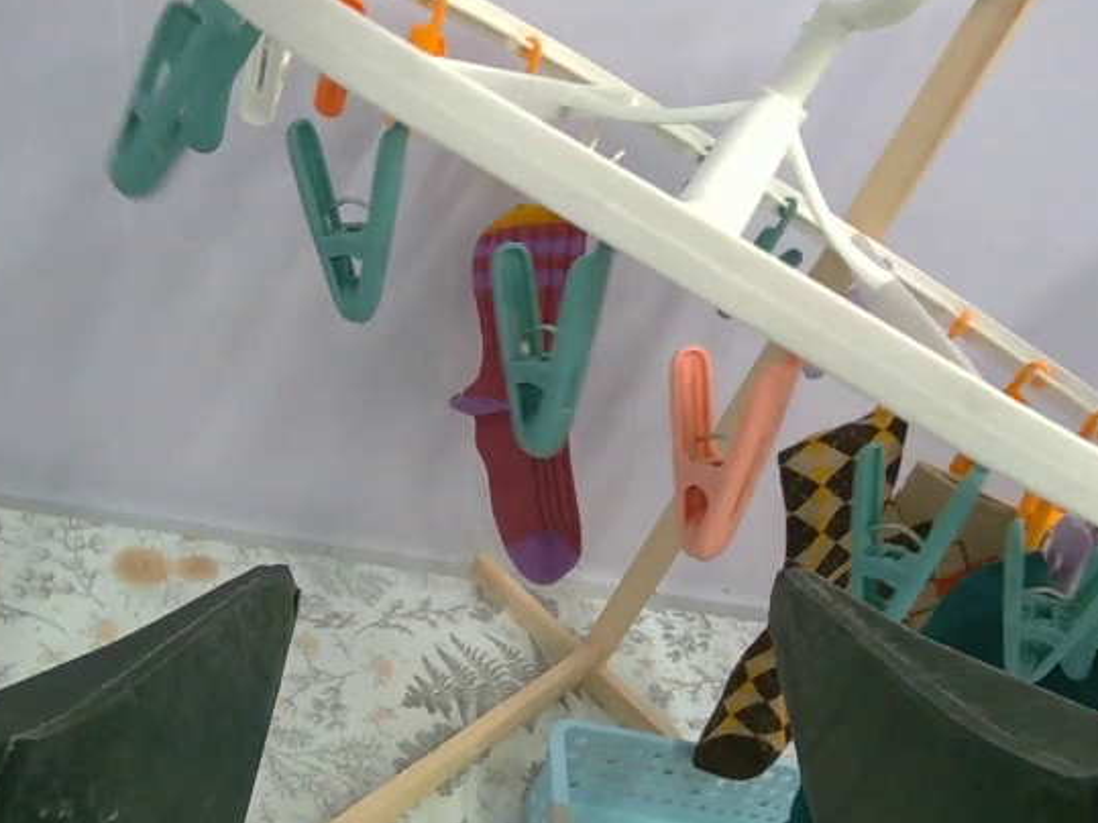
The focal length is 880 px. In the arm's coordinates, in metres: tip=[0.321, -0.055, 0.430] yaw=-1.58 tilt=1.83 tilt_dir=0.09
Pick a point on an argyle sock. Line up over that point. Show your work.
Argyle sock: pixel (819, 510)
Where the gripper would land: below the image
Gap right in the image ≈ 0.223 m
Gap up in the image ≈ 0.291 m
Image right, in the arm's axes = (cos(yaw), sin(yaw)) = (cos(-1.58), sin(-1.58)) = (-0.009, -1.000)
Image up, in the arm's axes = (-sin(yaw), cos(yaw)) = (1.000, -0.009)
Move = gap right × image right + gap up × image up = 0.223 × (-0.009, -1.000) + 0.291 × (1.000, -0.009) = (0.289, -0.226) m
New position = tip + move = (0.321, -0.055) + (0.289, -0.226) = (0.610, -0.281) m
Distance to move = √(0.289² + (-0.226)²) = 0.367 m
Lined up already (within 0.02 m)? 0.367 ≥ 0.02, so no
